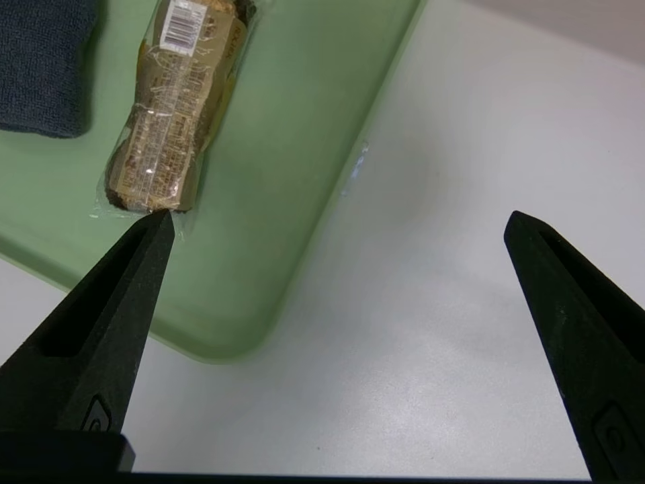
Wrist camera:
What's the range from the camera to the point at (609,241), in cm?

22.3 cm

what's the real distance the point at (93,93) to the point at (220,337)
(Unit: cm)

15.5 cm

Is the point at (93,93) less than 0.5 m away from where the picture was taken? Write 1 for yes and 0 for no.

1

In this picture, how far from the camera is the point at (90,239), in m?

0.240 m

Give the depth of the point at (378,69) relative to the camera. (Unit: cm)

23.0 cm

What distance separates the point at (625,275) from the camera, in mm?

223 mm

